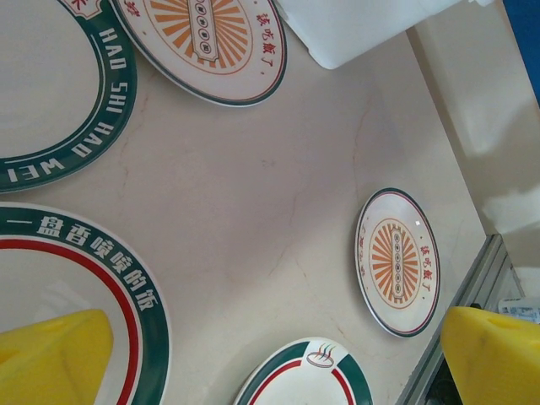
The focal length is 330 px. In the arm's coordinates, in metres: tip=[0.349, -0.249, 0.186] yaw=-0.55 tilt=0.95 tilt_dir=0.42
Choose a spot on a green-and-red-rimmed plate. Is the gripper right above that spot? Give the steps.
Green-and-red-rimmed plate: at (398, 267)
Where the gripper would land: (125, 311)
Gap right in the picture ≈ 0.324 m
Gap up in the picture ≈ 0.044 m
Picture right, in the arm's axes = (cos(yaw), sin(yaw)) = (cos(-0.55), sin(-0.55)) = (0.853, -0.523)
Picture up, in the arm's axes = (-sin(yaw), cos(yaw)) = (0.523, 0.853)
Move = gap right * picture right + gap up * picture up = 0.324 * (0.853, -0.523) + 0.044 * (0.523, 0.853) = (0.299, -0.132) m
Goal = tip + move = (0.349, -0.249) + (0.299, -0.132) = (0.648, -0.381) m
Length of the move = sqrt(0.299^2 + (-0.132)^2) = 0.327 m
Lined up (within 0.02 m)? 0.327 >= 0.02, so no
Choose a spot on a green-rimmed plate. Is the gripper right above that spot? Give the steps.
Green-rimmed plate: at (220, 48)
Where the gripper would land: (125, 311)
Gap right in the picture ≈ 0.059 m
Gap up in the picture ≈ 0.235 m
Picture right, in the arm's axes = (cos(yaw), sin(yaw)) = (cos(-0.55), sin(-0.55)) = (0.853, -0.523)
Picture up, in the arm's axes = (-sin(yaw), cos(yaw)) = (0.523, 0.853)
Move = gap right * picture right + gap up * picture up = 0.059 * (0.853, -0.523) + 0.235 * (0.523, 0.853) = (0.173, 0.170) m
Goal = tip + move = (0.349, -0.249) + (0.173, 0.170) = (0.522, -0.079) m
Length of the move = sqrt(0.173^2 + 0.170^2) = 0.243 m
Lined up (within 0.02 m)? 0.243 >= 0.02, so no
